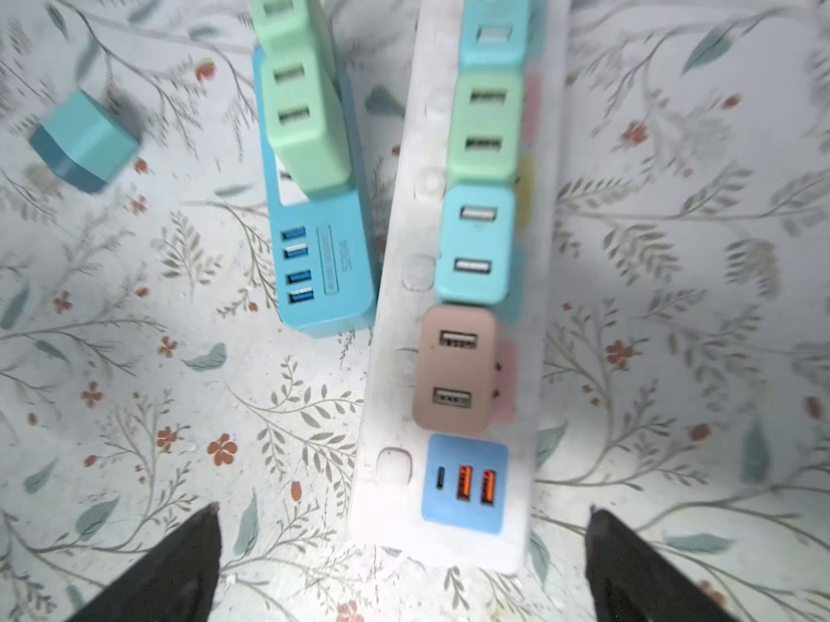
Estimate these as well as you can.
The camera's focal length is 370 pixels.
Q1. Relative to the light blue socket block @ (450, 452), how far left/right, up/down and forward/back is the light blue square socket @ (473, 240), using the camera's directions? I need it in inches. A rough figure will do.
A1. 0 to the right, 3 up, 1 back

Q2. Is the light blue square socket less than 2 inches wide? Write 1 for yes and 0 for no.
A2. 1

